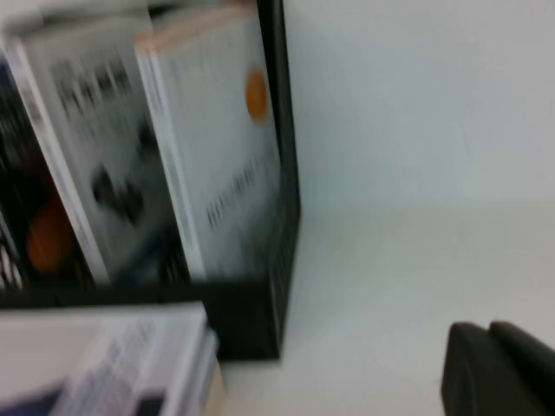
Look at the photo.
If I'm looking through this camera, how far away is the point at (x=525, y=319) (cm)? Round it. 46 centimetres
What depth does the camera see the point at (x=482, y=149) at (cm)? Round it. 60 centimetres
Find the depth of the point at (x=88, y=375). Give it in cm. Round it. 34 centimetres
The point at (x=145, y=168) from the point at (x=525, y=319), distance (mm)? 366 millimetres
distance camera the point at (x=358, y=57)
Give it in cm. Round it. 56 centimetres
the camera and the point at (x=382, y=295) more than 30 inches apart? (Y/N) N
